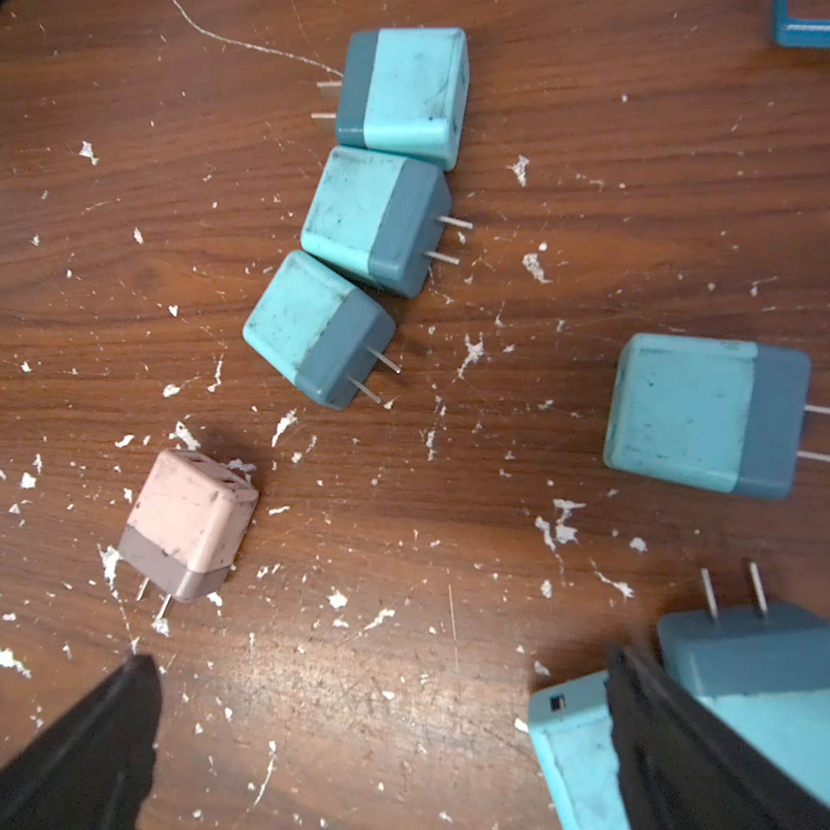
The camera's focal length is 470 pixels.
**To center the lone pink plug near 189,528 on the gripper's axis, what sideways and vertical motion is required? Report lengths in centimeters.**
The in-plane displacement from the gripper axis to the lone pink plug near 189,528 amounts to 7.0 cm left and 3.1 cm down.

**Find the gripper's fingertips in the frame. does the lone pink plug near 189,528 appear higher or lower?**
In the frame, the lone pink plug near 189,528 appears higher than the gripper's fingertips.

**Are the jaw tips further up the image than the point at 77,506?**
No.

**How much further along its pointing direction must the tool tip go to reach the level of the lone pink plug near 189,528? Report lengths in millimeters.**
Roughly 84 mm.

